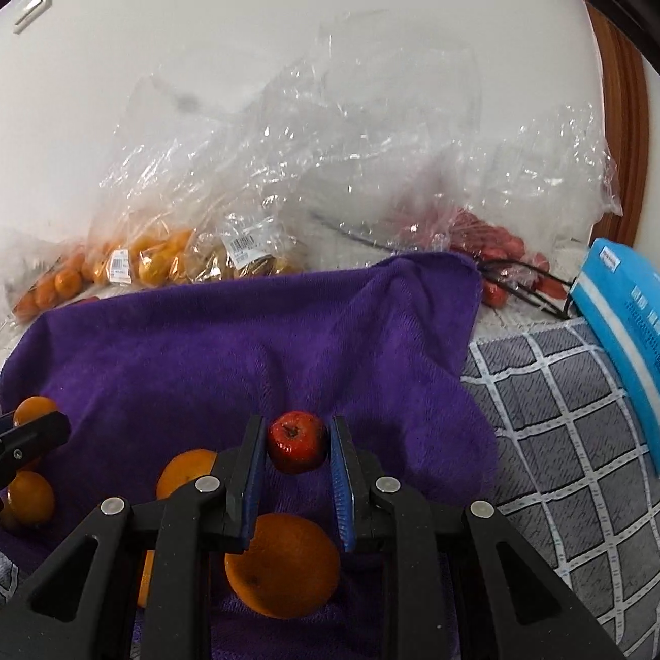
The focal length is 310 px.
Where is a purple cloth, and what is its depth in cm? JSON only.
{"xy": [152, 376], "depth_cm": 19.8}
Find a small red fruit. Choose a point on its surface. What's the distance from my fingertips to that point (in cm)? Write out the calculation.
Where the fingertips would meet: pixel (299, 431), depth ≈ 12.9 cm
Small red fruit: pixel (298, 448), depth ≈ 10.6 cm
Ahead = object depth − fingertip depth = 10.6 − 12.9 = -2.3 cm
Right of the fingertips ≈ -0.1 cm
Down from the fingertips ≈ -0.1 cm
Distance = √(ahead² + right² + down²) = √((-2.3)² + (-0.1)² + (-0.1)²) = 2.3 cm
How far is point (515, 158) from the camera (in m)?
0.224
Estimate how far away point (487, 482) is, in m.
0.080
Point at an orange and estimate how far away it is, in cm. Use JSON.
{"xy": [194, 464], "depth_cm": 11.6}
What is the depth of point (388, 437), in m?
0.136
